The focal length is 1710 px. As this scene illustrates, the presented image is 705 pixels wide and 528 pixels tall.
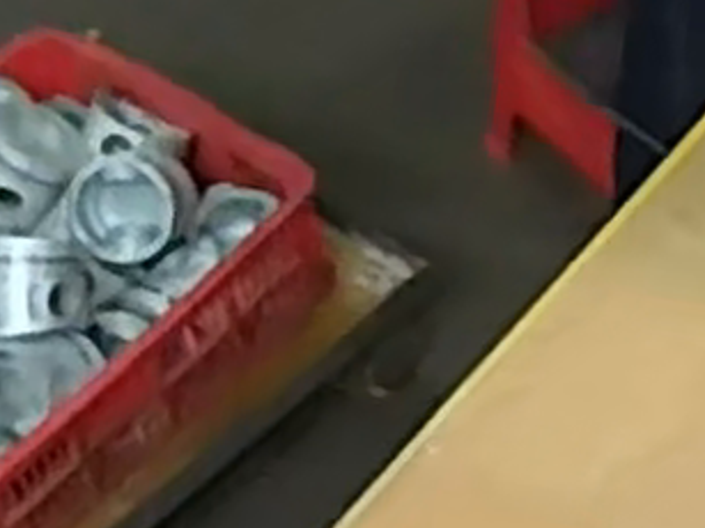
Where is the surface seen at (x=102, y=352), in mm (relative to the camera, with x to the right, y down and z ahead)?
(-230, 83, 1652)

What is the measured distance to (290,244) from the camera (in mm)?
1692

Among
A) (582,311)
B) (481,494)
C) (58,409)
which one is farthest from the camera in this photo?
(58,409)

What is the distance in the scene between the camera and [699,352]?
0.842 metres

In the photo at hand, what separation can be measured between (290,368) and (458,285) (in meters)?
0.186

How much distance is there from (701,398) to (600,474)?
7.1 cm

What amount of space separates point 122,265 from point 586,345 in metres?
0.890

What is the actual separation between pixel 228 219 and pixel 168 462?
0.264 metres

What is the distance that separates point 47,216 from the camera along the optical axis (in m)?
1.688

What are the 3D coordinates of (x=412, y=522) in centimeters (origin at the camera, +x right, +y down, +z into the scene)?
(2.7, 11.7, 77.9)

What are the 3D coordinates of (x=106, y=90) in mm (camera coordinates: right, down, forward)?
(-250, -179, 1855)

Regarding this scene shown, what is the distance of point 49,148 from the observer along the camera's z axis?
5.638ft

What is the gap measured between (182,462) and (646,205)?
2.805ft

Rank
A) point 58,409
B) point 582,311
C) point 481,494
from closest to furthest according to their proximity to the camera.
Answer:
1. point 481,494
2. point 582,311
3. point 58,409

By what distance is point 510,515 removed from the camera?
30.53 inches

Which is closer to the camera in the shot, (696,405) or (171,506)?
(696,405)

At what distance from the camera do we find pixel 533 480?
790mm

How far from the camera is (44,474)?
157.5 centimetres

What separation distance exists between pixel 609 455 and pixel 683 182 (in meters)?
0.195

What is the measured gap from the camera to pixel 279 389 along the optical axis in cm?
172.0

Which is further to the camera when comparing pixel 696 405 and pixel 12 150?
pixel 12 150

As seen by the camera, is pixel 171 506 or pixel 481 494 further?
pixel 171 506

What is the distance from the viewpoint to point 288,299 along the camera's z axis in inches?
67.09
